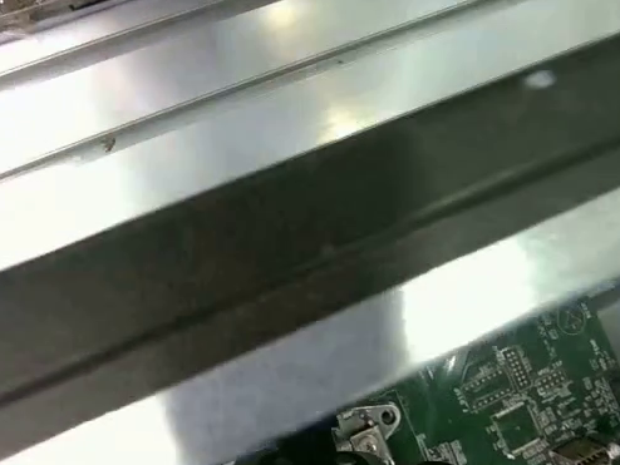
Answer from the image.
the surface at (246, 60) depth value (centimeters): 21.8
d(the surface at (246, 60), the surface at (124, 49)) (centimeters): 5.4
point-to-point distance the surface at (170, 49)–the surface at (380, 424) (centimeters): 17.9
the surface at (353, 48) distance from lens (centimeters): 22.5
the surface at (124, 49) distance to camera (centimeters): 21.4
